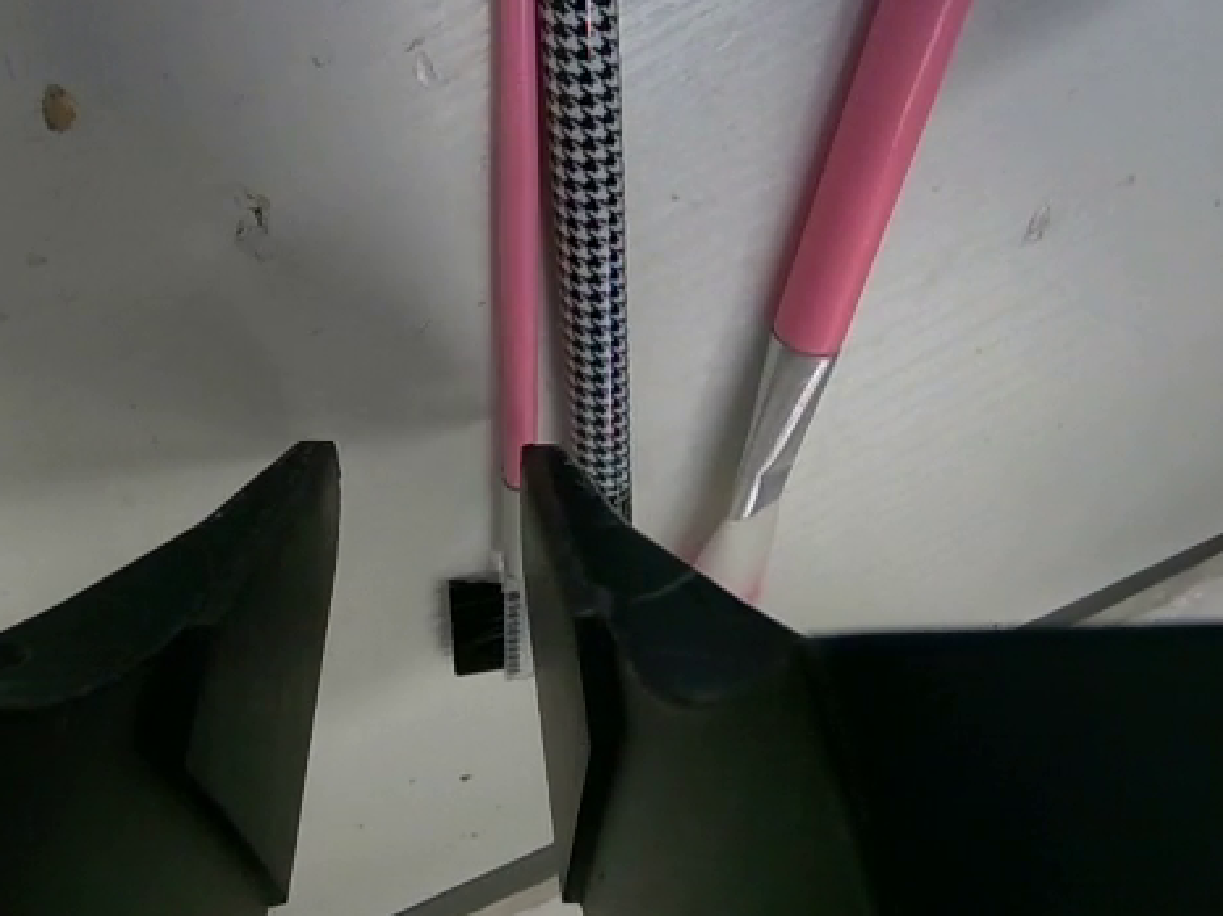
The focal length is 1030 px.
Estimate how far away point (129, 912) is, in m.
0.068
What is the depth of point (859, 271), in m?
0.145
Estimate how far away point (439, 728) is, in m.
0.206
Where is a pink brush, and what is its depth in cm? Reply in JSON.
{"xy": [922, 6], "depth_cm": 12.4}
